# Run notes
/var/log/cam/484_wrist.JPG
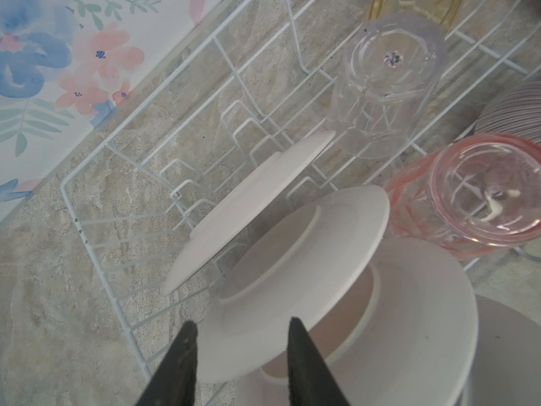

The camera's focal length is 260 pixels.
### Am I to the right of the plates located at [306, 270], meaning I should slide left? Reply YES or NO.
NO

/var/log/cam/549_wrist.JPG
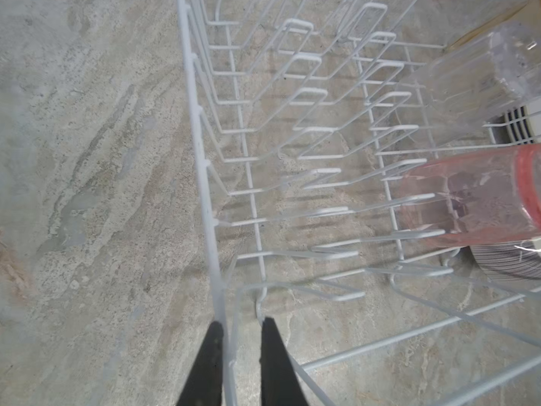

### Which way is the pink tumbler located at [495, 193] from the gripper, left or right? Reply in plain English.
It's right for the pink tumbler located at [495, 193].

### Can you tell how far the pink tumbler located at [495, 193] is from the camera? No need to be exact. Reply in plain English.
The camera is 188 millimeters from the pink tumbler located at [495, 193].

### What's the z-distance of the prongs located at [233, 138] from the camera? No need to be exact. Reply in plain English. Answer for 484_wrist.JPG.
About 334 millimeters from the camera.

